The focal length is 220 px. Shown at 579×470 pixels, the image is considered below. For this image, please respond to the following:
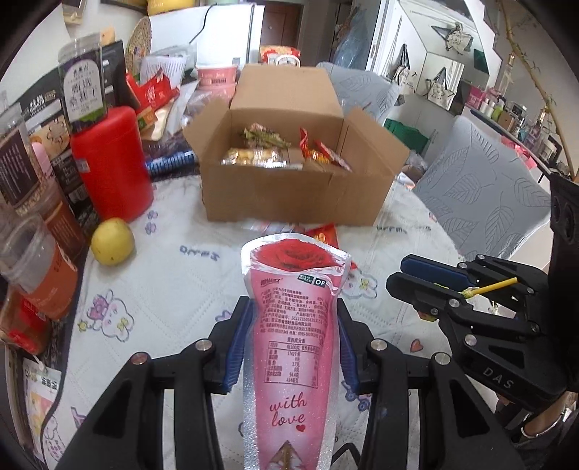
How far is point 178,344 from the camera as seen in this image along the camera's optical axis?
0.566ft

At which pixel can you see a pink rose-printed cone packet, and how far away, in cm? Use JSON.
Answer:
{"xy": [293, 325], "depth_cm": 9.6}

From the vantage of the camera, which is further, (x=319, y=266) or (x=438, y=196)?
(x=438, y=196)

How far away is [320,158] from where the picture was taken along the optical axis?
0.341m

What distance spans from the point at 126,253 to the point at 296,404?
9.43 inches

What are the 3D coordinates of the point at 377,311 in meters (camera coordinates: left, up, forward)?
(-0.095, -0.071, 0.217)

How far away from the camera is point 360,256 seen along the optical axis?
0.265 meters

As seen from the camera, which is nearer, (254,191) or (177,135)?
(254,191)

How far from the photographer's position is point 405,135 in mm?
1745

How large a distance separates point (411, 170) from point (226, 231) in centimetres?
189.8

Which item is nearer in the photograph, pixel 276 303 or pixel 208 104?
pixel 276 303

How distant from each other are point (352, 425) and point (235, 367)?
151 millimetres

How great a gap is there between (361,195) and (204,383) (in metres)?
0.252

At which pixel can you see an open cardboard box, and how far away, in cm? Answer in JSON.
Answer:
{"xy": [290, 195], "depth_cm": 24.8}

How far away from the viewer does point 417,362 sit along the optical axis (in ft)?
0.220

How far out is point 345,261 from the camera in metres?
0.144

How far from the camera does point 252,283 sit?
0.416 ft

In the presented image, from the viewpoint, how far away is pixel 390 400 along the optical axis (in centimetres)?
4.9

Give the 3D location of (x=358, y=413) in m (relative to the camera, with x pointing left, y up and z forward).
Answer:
(-0.062, -0.150, 0.148)

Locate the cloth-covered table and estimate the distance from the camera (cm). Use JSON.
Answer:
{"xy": [188, 289], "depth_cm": 20.9}
